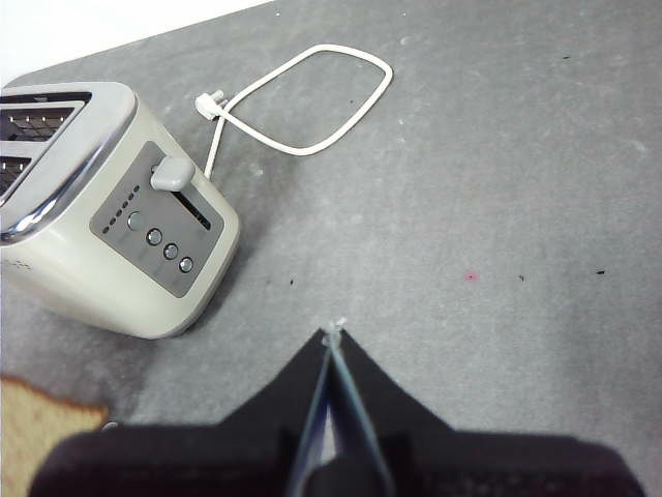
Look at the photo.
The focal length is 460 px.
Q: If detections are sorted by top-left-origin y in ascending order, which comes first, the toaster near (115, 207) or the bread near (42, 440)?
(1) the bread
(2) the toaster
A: (2)
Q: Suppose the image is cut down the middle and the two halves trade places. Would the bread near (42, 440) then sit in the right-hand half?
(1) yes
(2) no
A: (1)
